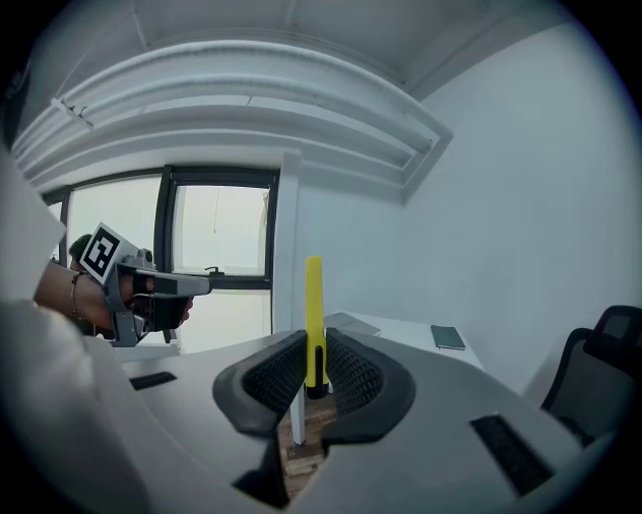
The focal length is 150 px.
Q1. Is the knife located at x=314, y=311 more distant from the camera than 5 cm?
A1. Yes

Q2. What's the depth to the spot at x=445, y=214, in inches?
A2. 33.3 in

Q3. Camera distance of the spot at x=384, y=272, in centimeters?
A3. 118.5 cm

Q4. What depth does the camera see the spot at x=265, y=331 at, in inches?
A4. 48.3 in

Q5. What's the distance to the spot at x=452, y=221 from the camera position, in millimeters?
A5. 799 mm

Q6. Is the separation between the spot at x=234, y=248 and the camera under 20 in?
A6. No

